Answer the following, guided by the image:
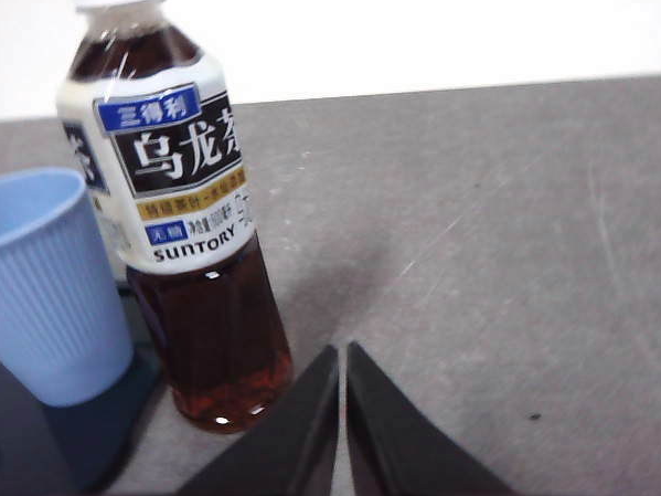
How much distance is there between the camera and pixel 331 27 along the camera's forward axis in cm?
63.8

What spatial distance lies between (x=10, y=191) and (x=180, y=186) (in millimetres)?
154

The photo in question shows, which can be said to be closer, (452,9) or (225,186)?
(225,186)

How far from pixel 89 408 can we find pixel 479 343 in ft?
0.713

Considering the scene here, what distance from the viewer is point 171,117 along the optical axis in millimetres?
168

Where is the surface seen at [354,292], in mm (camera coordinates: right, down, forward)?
(16, 30, 336)

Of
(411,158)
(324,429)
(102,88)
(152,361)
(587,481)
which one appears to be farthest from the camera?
(411,158)

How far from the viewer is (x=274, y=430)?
0.082 meters

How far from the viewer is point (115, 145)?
0.169 m

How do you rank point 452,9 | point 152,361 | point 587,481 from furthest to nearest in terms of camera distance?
1. point 452,9
2. point 152,361
3. point 587,481

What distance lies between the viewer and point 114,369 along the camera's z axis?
0.939 feet

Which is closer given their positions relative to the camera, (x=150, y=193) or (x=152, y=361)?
(x=150, y=193)

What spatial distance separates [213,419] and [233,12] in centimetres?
55.4

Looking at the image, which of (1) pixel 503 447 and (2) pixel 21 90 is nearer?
(1) pixel 503 447

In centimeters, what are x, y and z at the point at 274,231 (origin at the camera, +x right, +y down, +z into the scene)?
(-4.7, -1.4, 41.6)

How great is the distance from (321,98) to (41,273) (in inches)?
20.88

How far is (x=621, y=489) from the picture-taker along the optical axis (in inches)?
8.12

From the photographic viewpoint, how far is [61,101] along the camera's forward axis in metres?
0.171

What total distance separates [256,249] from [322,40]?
0.508 metres

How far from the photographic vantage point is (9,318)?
231mm

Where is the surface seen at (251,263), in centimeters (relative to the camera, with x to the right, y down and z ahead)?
(-3.4, 0.7, 21.5)

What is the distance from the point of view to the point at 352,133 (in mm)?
581

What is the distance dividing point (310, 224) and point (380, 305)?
0.122m
